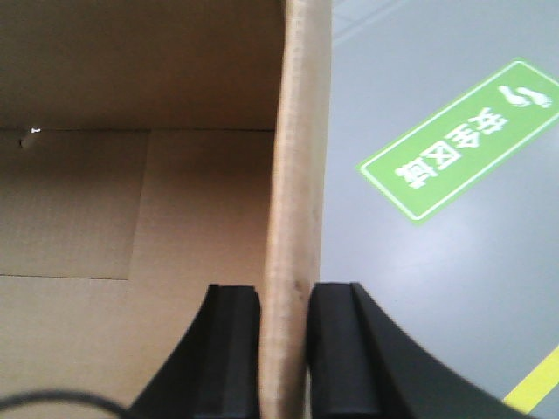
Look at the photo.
**Could you work out the distance between pixel (276, 37) and pixel (196, 156)?
A. 10.0 centimetres B. 20.7 centimetres**
B

**Estimate the distance from the camera to pixel (13, 176).
A. 30.8 centimetres B. 44.0 centimetres**
B

**What's the depth to pixel (136, 138)?
A. 133.4 centimetres B. 75.8 centimetres C. 43.0 centimetres D. 235.0 centimetres**
C

